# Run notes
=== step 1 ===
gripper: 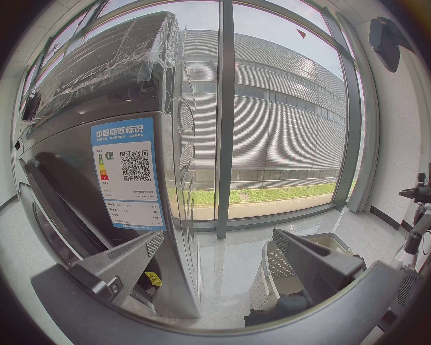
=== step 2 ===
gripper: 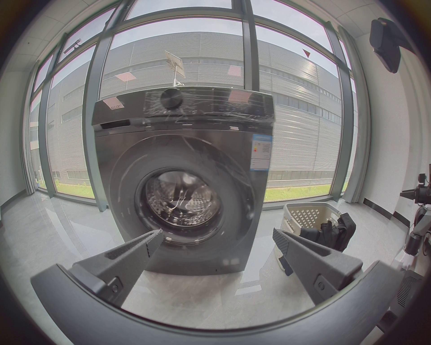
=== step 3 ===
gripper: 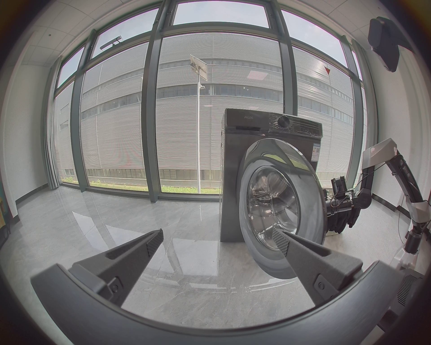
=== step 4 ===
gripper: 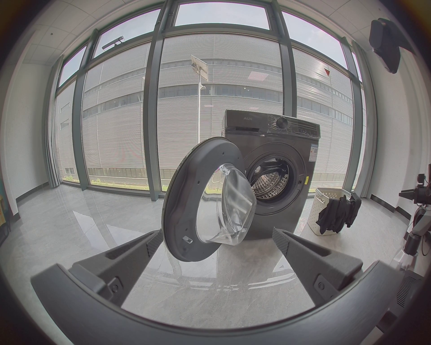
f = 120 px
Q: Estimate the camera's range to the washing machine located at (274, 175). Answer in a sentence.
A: That's 679 millimeters.
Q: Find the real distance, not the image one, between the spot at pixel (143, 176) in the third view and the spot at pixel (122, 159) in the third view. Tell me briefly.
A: approx 375 millimeters
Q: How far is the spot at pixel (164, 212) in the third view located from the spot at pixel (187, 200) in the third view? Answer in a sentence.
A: It comes to 312 millimeters.
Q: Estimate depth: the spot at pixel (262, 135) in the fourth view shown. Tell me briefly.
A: 546 millimeters or so.
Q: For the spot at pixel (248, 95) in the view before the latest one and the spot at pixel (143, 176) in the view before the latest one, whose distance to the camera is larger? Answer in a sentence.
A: The spot at pixel (143, 176) in the view before the latest one, it's more distant.
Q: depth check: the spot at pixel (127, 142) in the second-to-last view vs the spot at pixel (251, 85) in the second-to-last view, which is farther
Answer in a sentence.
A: I think the spot at pixel (127, 142) in the second-to-last view.
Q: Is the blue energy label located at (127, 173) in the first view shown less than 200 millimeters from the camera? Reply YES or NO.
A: YES
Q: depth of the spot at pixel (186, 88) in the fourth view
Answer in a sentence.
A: Its depth is about 1050 millimeters.
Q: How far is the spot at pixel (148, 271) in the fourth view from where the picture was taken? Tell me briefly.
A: Roughly 483 millimeters.
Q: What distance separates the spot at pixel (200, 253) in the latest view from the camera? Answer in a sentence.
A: That's 317 millimeters.
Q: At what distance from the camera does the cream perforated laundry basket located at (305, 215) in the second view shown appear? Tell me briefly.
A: Close to 616 millimeters.
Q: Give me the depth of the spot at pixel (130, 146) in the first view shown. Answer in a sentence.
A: It's roughly 81 millimeters from the lens.
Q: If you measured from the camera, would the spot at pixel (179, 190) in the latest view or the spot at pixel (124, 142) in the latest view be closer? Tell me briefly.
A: The spot at pixel (179, 190) in the latest view.
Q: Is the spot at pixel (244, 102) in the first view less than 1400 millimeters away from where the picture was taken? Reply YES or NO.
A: YES
